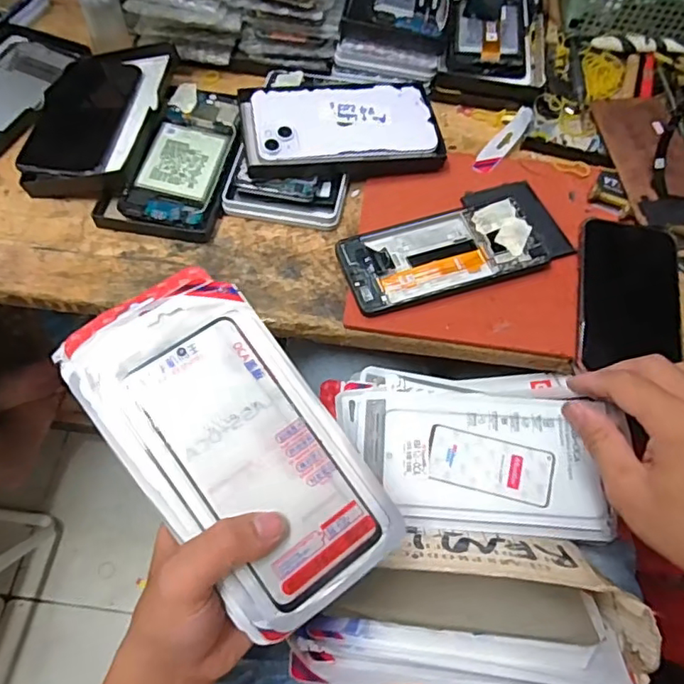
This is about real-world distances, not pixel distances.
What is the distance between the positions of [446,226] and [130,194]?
0.26 m

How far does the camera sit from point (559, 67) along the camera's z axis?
575mm

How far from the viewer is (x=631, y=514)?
12.64 inches

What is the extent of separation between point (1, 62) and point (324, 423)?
0.50 metres

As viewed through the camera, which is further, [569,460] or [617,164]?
[617,164]

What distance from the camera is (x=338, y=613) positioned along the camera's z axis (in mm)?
345

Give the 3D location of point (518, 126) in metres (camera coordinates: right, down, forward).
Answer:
(0.162, -0.197, 0.535)

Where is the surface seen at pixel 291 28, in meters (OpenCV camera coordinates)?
(-0.047, -0.289, 0.535)

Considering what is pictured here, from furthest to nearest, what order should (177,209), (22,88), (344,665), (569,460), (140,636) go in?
(22,88)
(177,209)
(569,460)
(344,665)
(140,636)

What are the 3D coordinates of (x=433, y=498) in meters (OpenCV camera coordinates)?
(0.066, 0.114, 0.410)

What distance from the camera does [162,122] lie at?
505 millimetres

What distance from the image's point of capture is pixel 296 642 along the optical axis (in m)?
0.34

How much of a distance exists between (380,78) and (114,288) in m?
0.32

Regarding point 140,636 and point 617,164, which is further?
point 617,164

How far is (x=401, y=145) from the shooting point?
502 mm

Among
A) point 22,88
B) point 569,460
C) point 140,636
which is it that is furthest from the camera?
point 22,88

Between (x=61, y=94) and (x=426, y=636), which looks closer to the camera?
(x=426, y=636)

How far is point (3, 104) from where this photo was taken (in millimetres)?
524

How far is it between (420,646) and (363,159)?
37.7 cm

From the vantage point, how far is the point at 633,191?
493 mm

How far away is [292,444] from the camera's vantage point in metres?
0.32

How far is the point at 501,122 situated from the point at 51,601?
100.4 centimetres

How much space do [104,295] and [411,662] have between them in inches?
13.24
